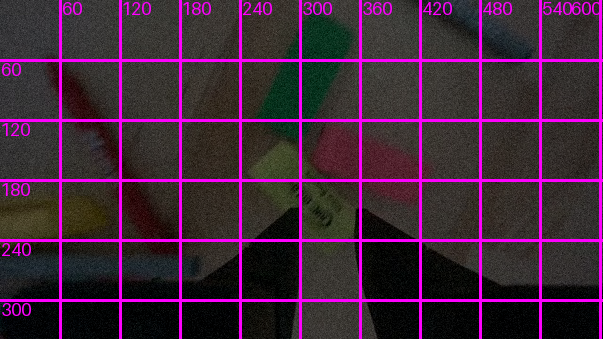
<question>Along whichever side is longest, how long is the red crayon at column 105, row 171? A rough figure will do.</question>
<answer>Approximately 8 cm</answer>
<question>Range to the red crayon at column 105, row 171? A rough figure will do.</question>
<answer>Approximately 11 cm</answer>
